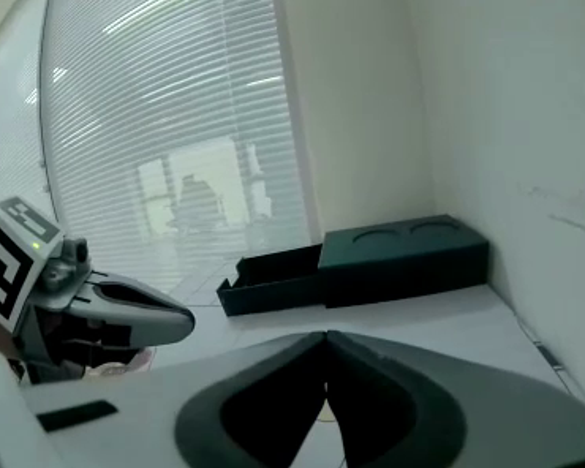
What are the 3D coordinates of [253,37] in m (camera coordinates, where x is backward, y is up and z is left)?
(-0.475, 0.470, 0.108)

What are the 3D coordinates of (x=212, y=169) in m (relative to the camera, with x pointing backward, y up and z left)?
(-0.597, 0.162, 0.208)

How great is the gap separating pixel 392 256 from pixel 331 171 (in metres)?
0.281

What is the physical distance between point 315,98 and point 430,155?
0.283m

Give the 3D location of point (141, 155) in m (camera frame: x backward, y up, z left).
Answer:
(-0.642, 0.222, 0.452)

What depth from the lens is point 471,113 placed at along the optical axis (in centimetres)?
25.1

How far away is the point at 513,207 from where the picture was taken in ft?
0.666

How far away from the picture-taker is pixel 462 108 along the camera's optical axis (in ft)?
0.897

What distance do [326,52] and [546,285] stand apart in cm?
55.9

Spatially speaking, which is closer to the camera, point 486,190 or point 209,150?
point 486,190

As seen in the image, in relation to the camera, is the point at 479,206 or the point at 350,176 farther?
the point at 350,176

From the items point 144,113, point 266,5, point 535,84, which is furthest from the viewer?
point 144,113

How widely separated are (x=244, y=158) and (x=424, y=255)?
46.1 cm

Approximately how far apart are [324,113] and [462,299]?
441mm

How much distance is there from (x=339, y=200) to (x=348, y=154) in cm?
10.5

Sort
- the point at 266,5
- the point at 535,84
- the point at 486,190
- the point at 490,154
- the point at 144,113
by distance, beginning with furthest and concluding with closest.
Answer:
1. the point at 144,113
2. the point at 266,5
3. the point at 486,190
4. the point at 490,154
5. the point at 535,84

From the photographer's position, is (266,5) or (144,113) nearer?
(266,5)

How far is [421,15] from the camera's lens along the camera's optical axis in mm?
310

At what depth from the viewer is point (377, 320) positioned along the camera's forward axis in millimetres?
284

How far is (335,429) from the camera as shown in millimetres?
170

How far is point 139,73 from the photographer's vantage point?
1.862ft

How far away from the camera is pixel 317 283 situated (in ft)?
1.107

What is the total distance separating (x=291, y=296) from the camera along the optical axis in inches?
13.74
